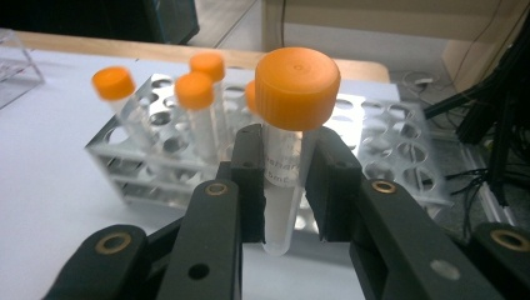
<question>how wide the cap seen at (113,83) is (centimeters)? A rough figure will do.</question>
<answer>From the image, the width of the cap seen at (113,83) is estimated at 2 cm.</answer>
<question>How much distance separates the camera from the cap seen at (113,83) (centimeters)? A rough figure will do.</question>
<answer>The cap seen at (113,83) appears at a camera distance of 15 cm.</answer>
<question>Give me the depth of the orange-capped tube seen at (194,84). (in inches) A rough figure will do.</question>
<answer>The orange-capped tube seen at (194,84) lies at roughly 6 in from the camera.</answer>
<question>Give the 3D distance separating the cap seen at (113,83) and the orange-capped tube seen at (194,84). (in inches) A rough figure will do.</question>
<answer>Between the cap seen at (113,83) and the orange-capped tube seen at (194,84), the distance is 2 in.</answer>
